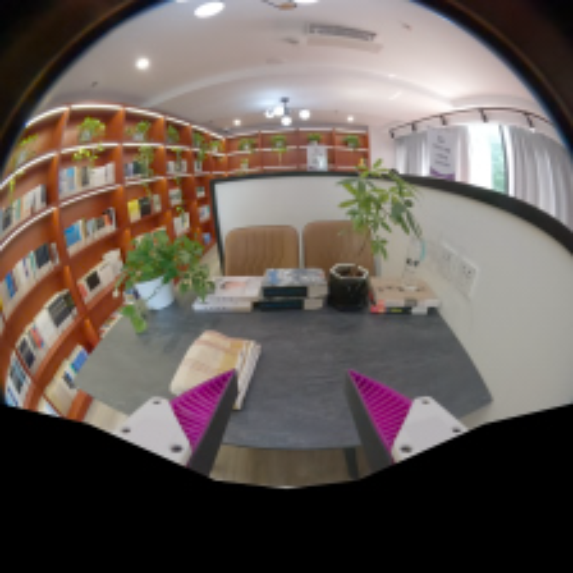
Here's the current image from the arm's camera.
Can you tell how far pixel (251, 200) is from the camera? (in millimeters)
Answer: About 1621 mm.
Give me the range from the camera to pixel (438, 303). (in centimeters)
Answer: Roughly 63 cm.
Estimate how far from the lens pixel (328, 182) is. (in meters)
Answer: Approximately 1.54 m.
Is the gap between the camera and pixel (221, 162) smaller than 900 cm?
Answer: yes
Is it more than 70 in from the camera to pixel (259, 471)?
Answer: no
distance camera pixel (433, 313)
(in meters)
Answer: Somewhere near 0.64 m.
